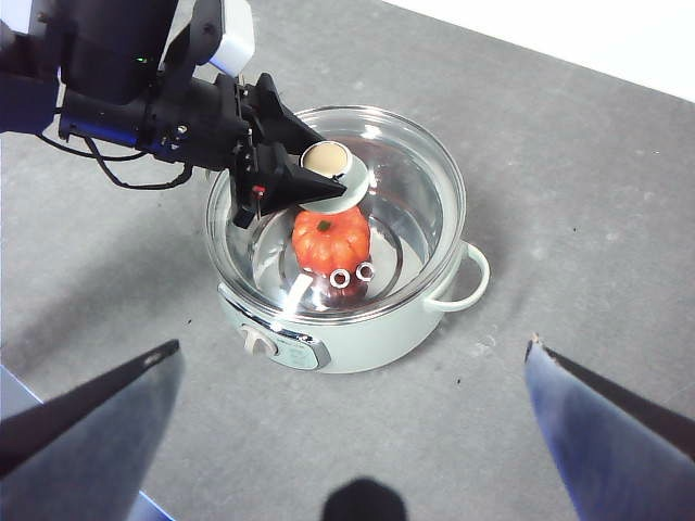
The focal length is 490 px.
In order to align with the lid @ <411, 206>, should the arm translate left or right?
right
Align with the orange pumpkin @ <329, 243>: left or right?
left
Operator check: the pot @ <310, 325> left or right of TCP?
left
Compute the distance along the gripper's forward axis from the finger tips to the orange pumpkin @ <329, 243>. Give it in mm.
327 millimeters
